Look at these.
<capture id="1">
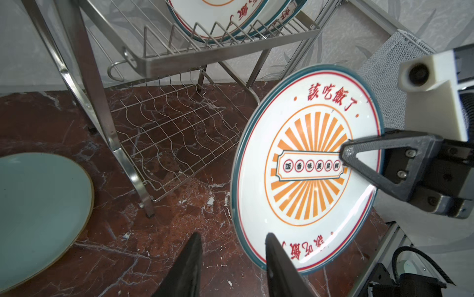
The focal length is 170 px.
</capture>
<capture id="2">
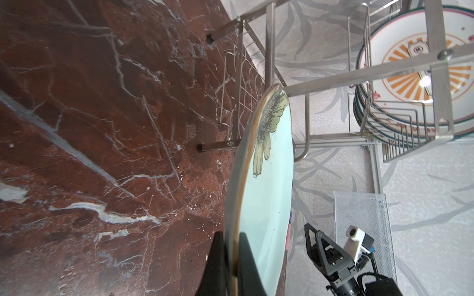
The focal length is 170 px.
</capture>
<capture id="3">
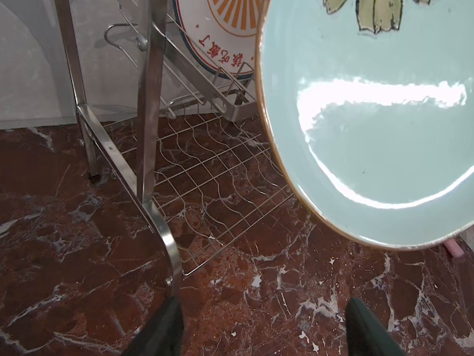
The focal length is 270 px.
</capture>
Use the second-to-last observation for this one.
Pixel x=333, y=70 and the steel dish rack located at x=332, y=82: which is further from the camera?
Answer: pixel x=333, y=70
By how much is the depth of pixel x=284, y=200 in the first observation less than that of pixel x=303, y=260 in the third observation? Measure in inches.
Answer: 13.3
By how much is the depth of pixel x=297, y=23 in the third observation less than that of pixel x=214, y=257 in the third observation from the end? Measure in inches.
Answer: 8.9
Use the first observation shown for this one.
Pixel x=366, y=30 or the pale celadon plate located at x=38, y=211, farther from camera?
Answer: pixel x=366, y=30
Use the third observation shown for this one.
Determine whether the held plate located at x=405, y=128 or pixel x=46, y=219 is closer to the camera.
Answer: held plate located at x=405, y=128
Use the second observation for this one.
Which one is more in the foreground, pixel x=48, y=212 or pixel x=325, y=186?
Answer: pixel x=48, y=212
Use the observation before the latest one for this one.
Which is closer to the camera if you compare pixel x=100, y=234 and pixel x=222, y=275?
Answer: pixel x=222, y=275
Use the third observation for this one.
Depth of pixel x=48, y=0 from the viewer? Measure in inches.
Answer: 16.1
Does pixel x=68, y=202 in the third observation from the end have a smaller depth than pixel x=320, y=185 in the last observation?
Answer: no
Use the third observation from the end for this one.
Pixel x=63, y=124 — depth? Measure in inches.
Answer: 14.4
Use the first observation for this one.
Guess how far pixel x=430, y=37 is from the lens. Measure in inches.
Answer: 18.6
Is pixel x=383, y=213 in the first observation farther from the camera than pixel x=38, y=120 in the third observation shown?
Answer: yes
